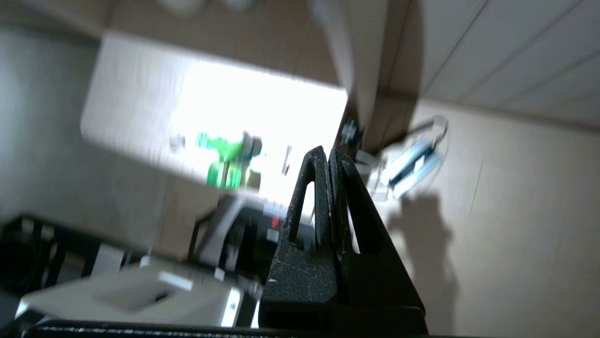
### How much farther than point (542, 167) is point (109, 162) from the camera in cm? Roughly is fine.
roughly 45 cm

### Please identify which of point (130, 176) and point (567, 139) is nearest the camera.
point (567, 139)

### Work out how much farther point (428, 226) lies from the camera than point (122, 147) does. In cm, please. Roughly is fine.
roughly 62 cm

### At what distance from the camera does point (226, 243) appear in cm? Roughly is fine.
roughly 113 cm

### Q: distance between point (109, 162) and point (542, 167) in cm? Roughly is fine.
roughly 191 cm

